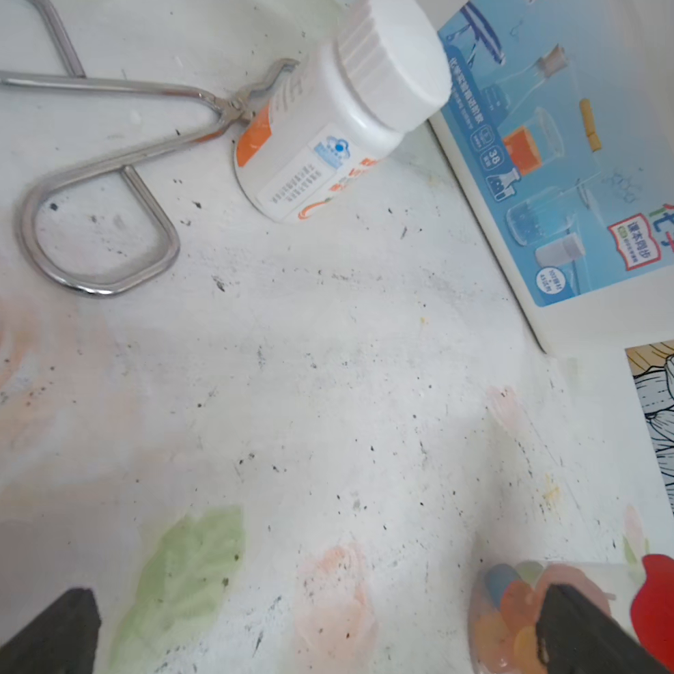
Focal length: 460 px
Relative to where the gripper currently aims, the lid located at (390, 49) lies two centimetres right and ten centimetres up.
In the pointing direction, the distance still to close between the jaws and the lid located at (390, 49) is eleven centimetres.
